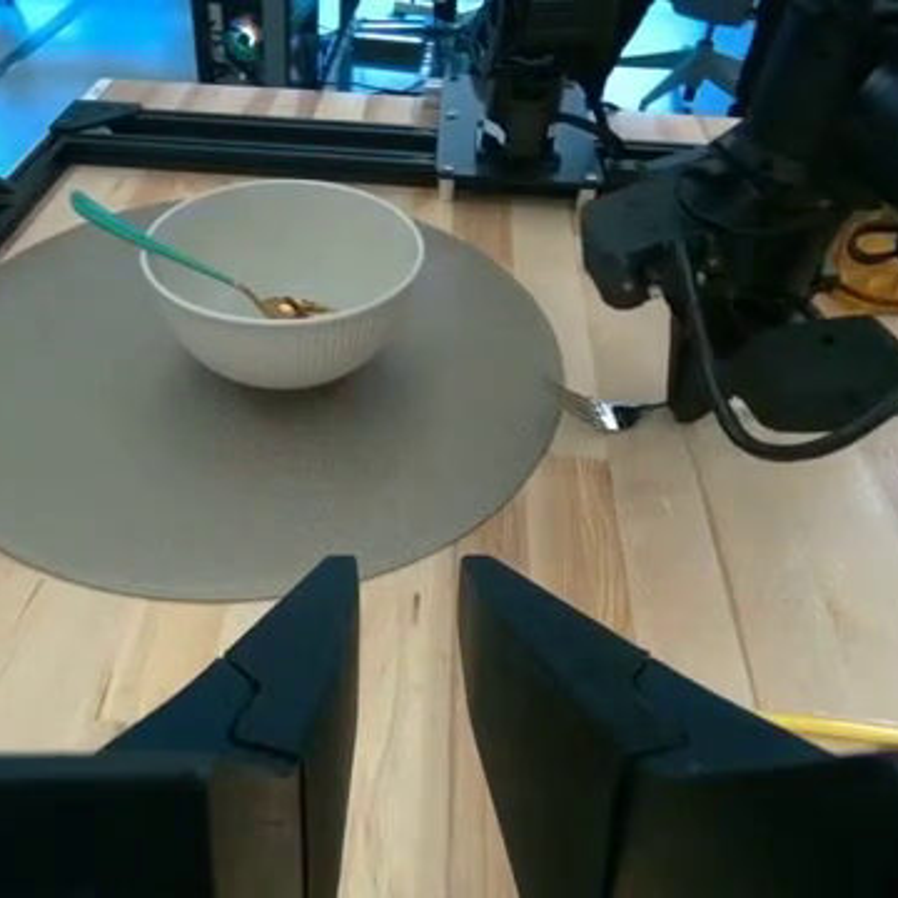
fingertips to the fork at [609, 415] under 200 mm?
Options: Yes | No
No
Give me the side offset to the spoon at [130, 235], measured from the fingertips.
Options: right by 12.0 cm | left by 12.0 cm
left by 12.0 cm
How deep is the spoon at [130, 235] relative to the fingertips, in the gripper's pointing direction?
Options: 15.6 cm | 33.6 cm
33.6 cm
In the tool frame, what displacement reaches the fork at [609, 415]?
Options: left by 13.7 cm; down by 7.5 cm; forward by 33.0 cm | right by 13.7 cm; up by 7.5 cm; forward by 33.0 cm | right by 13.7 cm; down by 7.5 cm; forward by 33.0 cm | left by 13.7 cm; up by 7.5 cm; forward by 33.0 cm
right by 13.7 cm; down by 7.5 cm; forward by 33.0 cm
